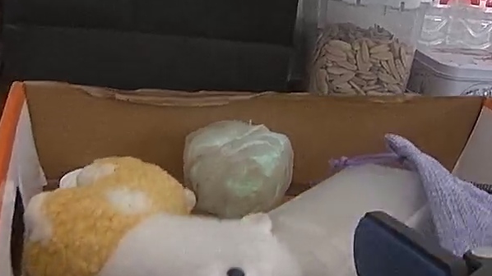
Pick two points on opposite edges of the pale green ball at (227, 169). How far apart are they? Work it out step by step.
Real size ≈ 6.2 cm
Opposite edges: (183, 169), (292, 169)
Size in the image = 292 - 183 = 109 px
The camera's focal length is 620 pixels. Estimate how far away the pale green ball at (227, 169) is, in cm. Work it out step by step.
Distance from the camera = focal length × real size / size in the image = 620 × 6.2 / 109 = 35.3 cm
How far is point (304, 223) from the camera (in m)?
0.25
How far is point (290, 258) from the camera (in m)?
0.23
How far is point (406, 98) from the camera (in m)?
0.39
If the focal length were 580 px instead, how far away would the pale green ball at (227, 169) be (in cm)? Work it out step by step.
Distance from the camera = focal length × real size / size in the image = 580 × 6.2 / 109 = 33.0 cm
